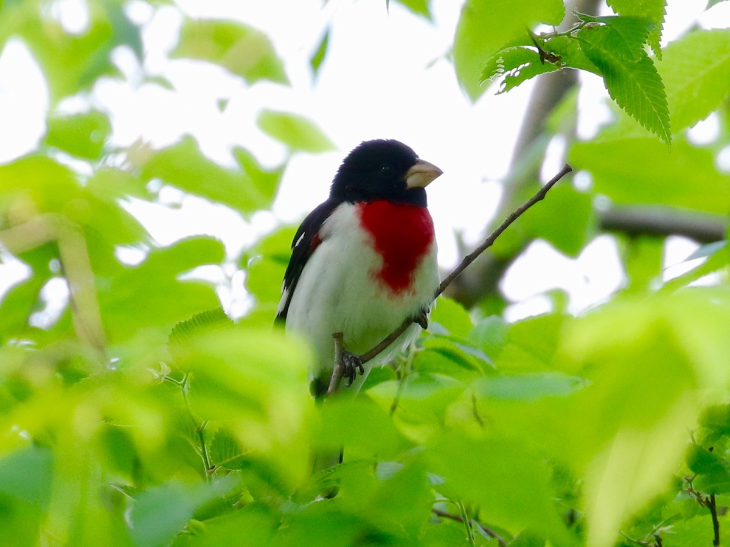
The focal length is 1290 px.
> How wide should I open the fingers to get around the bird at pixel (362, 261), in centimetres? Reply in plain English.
In reality, the bird at pixel (362, 261) is 8.5 centimetres wide.
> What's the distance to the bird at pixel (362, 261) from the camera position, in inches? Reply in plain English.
Measured from the camera, the bird at pixel (362, 261) is 28.3 inches away.
